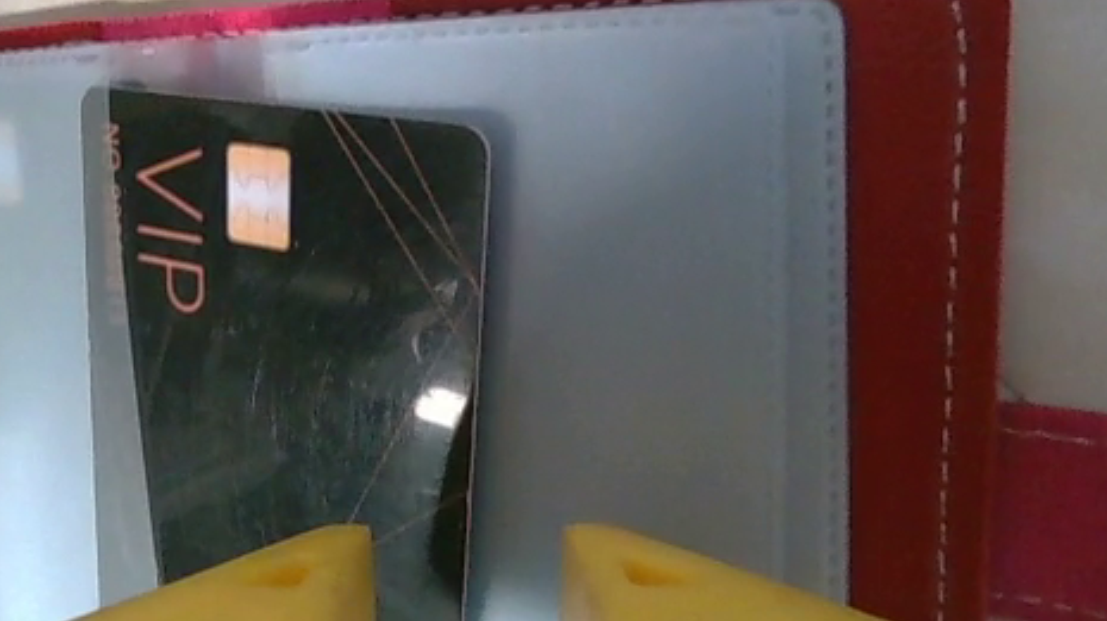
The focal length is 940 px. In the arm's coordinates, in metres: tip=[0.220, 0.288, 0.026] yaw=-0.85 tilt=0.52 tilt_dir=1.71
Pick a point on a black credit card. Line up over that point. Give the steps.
Black credit card: at (294, 350)
Where the gripper would land: (506, 527)
Offset right in the image ≈ -0.025 m
Offset up in the image ≈ 0.018 m
Image right, in the arm's axes = (cos(yaw), sin(yaw)) = (cos(-0.85), sin(-0.85)) = (0.660, -0.751)
Image up, in the arm's axes = (-sin(yaw), cos(yaw)) = (0.751, 0.660)
Move = offset right · image right + offset up · image up = -0.025 · (0.660, -0.751) + 0.018 · (0.751, 0.660) = (-0.003, 0.031) m
Target = tip + move = (0.220, 0.288) + (-0.003, 0.031) = (0.217, 0.319) m
Distance to move = √((-0.003)² + 0.031²) = 0.031 m
Lined up to begin with (within 0.02 m)? 0.031 ≥ 0.02, so no
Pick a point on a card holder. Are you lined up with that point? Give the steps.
Card holder: at (891, 279)
Where the gripper would land: (506, 527)
Offset right in the image ≈ 0.036 m
Offset up in the image ≈ 0.031 m
Image right, in the arm's axes = (cos(yaw), sin(yaw)) = (cos(-0.85), sin(-0.85)) = (0.660, -0.751)
Image up, in the arm's axes = (-sin(yaw), cos(yaw)) = (0.751, 0.660)
Move = offset right · image right + offset up · image up = 0.036 · (0.660, -0.751) + 0.031 · (0.751, 0.660) = (0.047, -0.007) m
Target = tip + move = (0.220, 0.288) + (0.047, -0.007) = (0.267, 0.281) m
Distance to move = √(0.047² + (-0.007)²) = 0.048 m
Lined up (within 0.02 m)? 0.048 ≥ 0.02, so no
